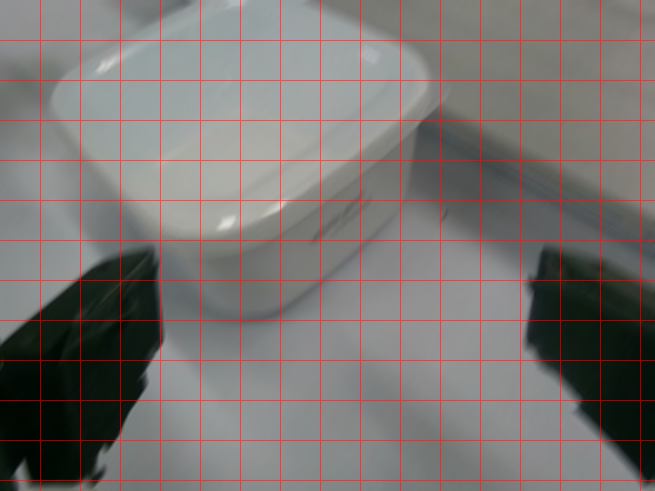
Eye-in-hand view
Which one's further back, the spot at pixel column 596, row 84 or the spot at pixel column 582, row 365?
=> the spot at pixel column 596, row 84
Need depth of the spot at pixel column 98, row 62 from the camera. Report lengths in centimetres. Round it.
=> approximately 17 centimetres
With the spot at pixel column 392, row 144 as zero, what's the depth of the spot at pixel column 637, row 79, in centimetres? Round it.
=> approximately 7 centimetres
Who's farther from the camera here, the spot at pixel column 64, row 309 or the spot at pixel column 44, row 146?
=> the spot at pixel column 44, row 146
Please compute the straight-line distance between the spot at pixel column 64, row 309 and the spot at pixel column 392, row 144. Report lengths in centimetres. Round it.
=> approximately 11 centimetres
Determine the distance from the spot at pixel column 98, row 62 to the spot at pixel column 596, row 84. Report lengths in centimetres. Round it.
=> approximately 23 centimetres
